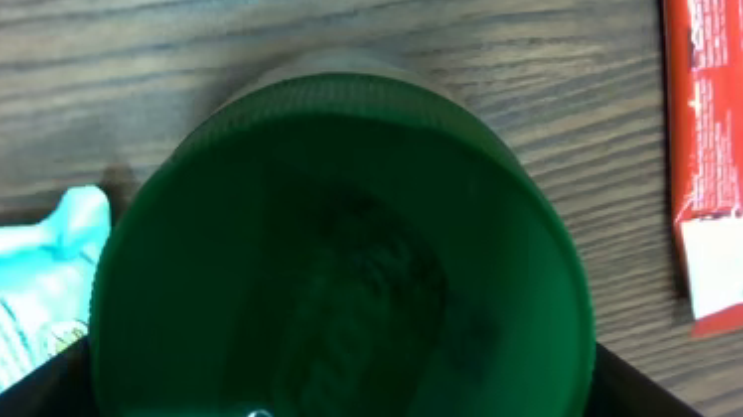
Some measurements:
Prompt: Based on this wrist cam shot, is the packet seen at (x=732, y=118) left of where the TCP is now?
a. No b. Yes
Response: a. No

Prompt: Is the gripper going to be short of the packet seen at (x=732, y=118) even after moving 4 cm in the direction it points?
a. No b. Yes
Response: b. Yes

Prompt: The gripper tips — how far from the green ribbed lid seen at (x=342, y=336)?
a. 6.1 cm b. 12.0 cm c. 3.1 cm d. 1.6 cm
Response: d. 1.6 cm

